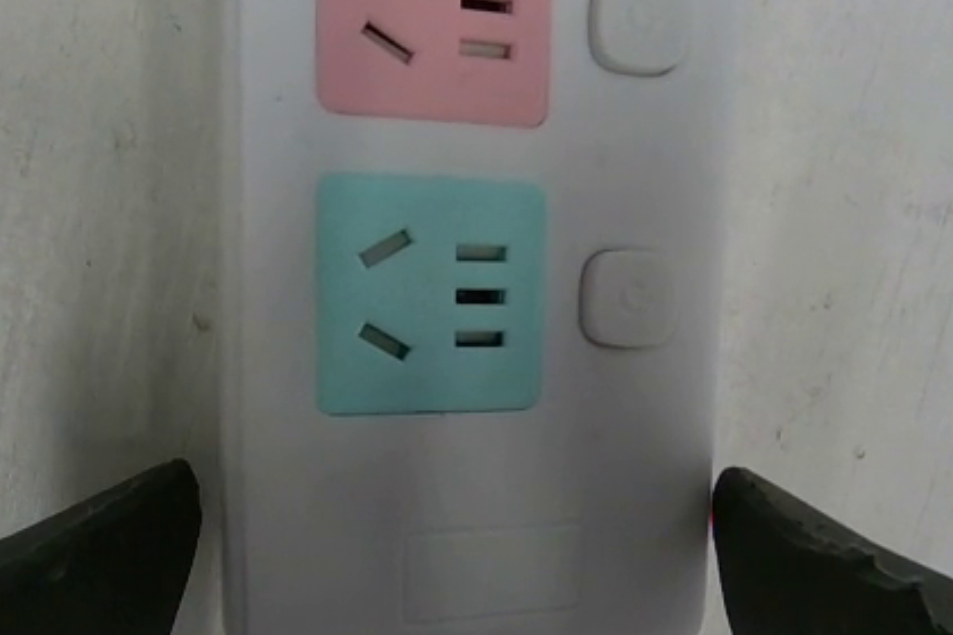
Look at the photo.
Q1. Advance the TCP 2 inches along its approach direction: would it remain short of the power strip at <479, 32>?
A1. No

